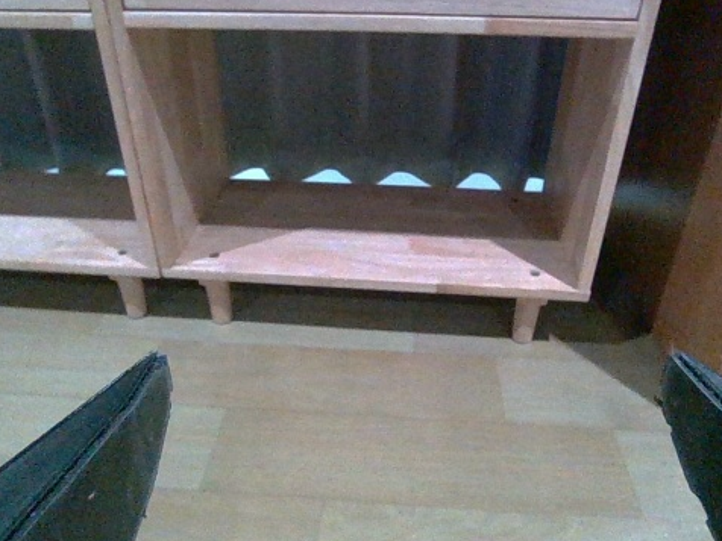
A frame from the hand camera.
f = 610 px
**Check: the surface at (94, 237) nearer than 1300 mm to camera? (yes/no)**
Yes.

**I'd like to know which is nearer the camera: the surface at (656, 6) or the surface at (258, 205).**
surface at (656, 6)

**How much more depth does the surface at (267, 203) have than the surface at (552, 381)? In millimeters, please. Number only.**
178

**What's the range from the camera to the surface at (191, 147)? In millimeters, please. Number only.**
898

**Is the camera more than 2000 mm away from the surface at (417, 329)? (yes/no)**
No.

